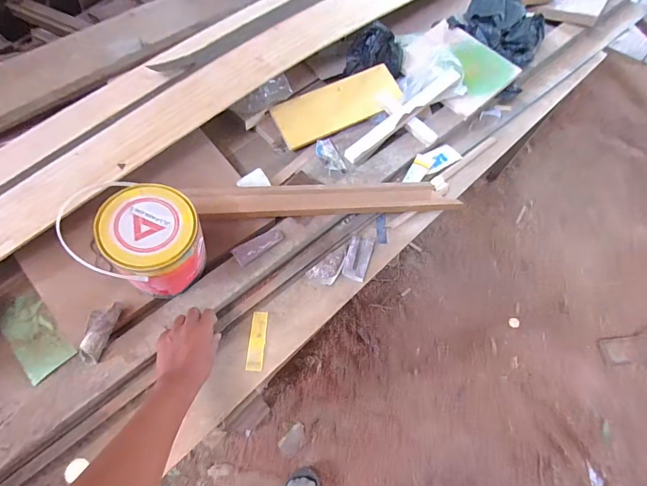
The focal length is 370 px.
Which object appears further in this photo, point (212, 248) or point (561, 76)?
point (561, 76)

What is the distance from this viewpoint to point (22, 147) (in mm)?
771

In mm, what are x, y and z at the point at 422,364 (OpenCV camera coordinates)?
(383, 468, 1429)

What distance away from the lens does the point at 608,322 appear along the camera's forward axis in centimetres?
150.9

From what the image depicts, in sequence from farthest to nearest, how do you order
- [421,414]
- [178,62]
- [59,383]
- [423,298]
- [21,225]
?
[423,298], [421,414], [178,62], [21,225], [59,383]

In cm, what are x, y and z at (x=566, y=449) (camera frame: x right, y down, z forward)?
(85.2, 72.6, 129.8)

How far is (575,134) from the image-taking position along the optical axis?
1.77m

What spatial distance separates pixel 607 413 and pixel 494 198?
957 millimetres

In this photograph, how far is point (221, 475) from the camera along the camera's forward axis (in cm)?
118.9

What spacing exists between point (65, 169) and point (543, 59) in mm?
1267

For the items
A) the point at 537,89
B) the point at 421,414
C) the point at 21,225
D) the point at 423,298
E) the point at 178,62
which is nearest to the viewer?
the point at 21,225

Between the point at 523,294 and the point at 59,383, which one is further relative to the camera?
the point at 523,294

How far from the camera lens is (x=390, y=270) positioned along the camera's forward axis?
1579 millimetres

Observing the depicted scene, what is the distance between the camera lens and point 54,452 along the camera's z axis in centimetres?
57.8

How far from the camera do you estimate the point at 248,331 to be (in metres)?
0.70

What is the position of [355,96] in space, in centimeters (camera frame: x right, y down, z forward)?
(8.2, -37.6, 94.7)

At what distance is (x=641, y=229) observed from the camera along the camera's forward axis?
5.474 ft

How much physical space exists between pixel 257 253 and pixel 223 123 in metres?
0.39

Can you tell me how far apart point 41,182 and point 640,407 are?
1951mm

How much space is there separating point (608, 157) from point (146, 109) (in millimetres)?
1927

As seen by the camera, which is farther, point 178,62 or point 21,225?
point 178,62

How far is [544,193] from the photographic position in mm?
1751

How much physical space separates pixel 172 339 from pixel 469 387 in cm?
120.7
